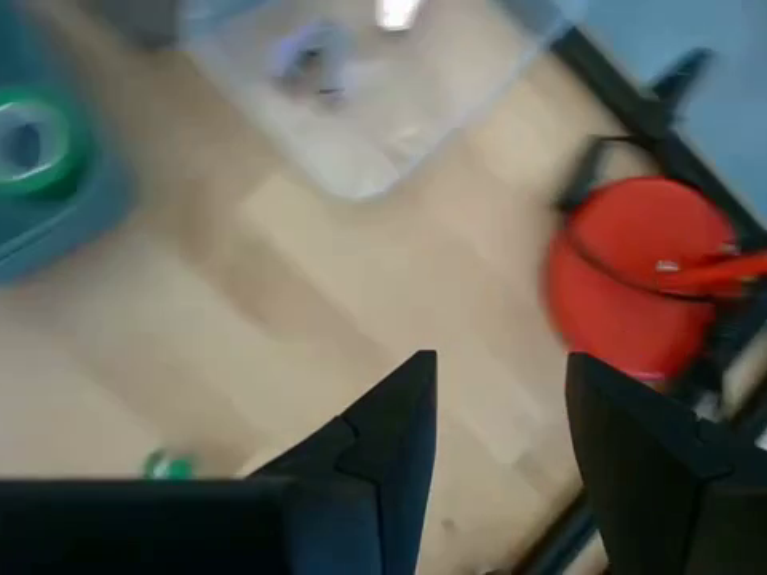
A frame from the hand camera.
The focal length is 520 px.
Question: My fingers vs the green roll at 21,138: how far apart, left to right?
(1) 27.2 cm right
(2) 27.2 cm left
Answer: 2

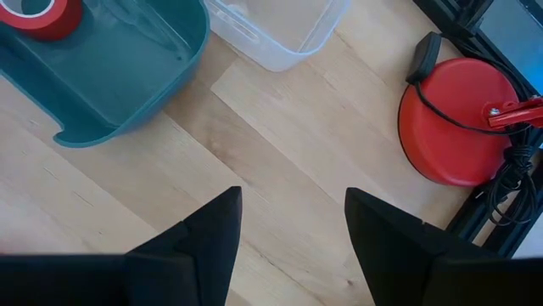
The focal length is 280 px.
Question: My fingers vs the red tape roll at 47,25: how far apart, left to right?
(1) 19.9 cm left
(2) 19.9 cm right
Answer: 1

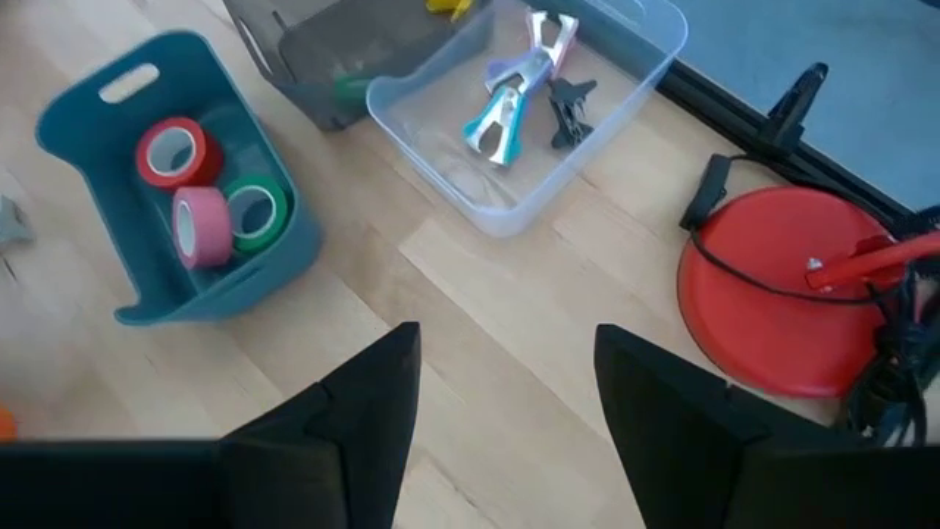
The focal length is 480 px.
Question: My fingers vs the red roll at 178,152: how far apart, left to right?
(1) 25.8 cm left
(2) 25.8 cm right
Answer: 1

